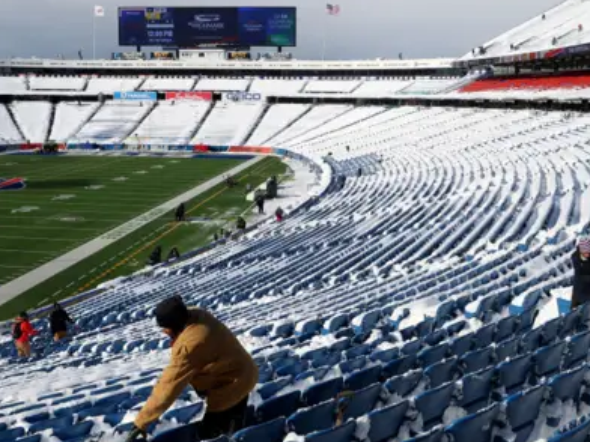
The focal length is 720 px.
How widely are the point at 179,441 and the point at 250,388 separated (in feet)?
1.87

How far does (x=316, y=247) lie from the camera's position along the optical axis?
1752cm

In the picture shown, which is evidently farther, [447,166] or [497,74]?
[497,74]

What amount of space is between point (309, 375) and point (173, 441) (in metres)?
1.54

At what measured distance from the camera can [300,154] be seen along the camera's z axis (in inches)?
1972

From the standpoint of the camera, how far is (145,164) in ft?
161

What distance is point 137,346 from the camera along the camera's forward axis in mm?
10447

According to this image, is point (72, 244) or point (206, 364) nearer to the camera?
point (206, 364)

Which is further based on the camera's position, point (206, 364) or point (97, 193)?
point (97, 193)

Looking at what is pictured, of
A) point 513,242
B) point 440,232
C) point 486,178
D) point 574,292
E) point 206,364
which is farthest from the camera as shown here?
point 486,178

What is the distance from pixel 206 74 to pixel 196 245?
57262 mm

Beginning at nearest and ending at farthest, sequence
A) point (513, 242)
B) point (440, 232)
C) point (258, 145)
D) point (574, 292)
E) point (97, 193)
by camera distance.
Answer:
point (574, 292) → point (513, 242) → point (440, 232) → point (97, 193) → point (258, 145)

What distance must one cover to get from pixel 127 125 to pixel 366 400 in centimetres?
6420

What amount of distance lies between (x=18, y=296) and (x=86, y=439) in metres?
14.8

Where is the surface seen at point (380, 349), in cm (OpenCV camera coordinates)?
(77, 116, 652)

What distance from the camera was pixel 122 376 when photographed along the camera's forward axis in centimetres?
783

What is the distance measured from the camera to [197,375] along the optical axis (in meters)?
4.19

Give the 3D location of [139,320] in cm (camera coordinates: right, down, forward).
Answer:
(-280, 180, 1326)

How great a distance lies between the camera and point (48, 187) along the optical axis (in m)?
37.1

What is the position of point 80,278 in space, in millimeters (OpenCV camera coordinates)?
(-5893, 1583, 20277)

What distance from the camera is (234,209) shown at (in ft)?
101

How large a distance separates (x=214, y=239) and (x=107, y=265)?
391 centimetres

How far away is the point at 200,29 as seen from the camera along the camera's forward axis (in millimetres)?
71918
